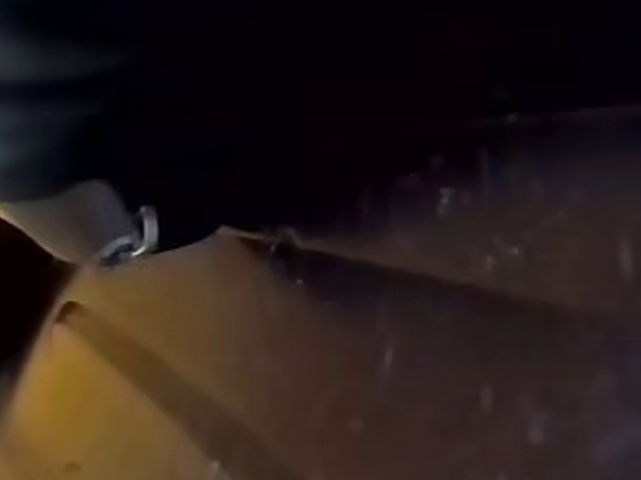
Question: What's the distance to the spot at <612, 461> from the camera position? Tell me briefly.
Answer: 9.9cm, roughly.

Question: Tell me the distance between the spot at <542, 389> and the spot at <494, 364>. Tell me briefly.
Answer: Somewhere around 0.9cm.

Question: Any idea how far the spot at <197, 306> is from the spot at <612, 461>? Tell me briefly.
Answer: approx 9.8cm

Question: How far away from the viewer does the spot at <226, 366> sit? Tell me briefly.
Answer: Looks like 14.0cm.

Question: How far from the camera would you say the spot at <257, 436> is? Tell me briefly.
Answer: Roughly 12.4cm from the viewpoint.

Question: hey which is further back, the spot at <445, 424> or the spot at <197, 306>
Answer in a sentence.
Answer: The spot at <197, 306> is farther.

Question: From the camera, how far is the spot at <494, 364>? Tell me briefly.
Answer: 9.1cm from the camera.

